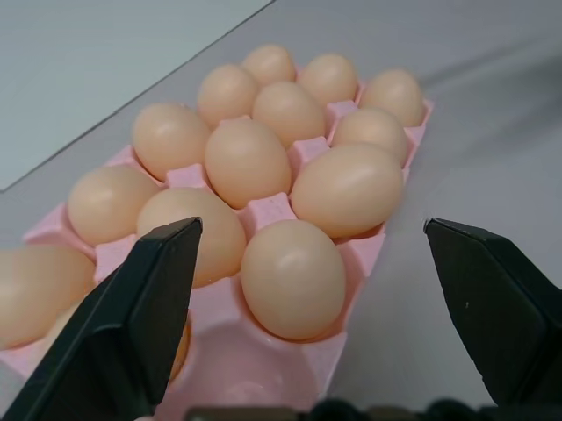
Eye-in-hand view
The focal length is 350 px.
**Checking: how far is the egg at (293, 279) from my camera right now?**
114 mm

**which is nearer, the spot at pixel (190, 320) or the spot at pixel (154, 74)**
The spot at pixel (190, 320)

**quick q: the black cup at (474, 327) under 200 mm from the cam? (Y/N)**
No black cup in view

**In terms of depth, which comes first from the camera: the spot at pixel (15, 278) or the spot at pixel (195, 53)?**
The spot at pixel (15, 278)

